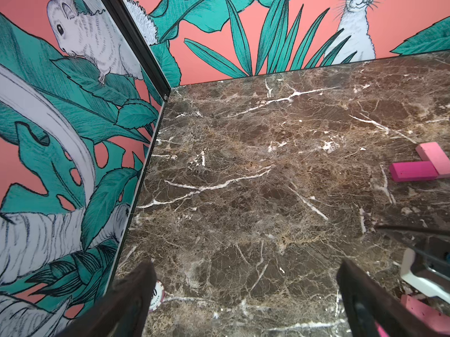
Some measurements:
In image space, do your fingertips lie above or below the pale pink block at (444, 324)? Above.
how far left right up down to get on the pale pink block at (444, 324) 23.6 cm to the right, then 17.4 cm down.
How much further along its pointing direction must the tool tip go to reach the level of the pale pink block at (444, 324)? Approx. 5.7 cm.
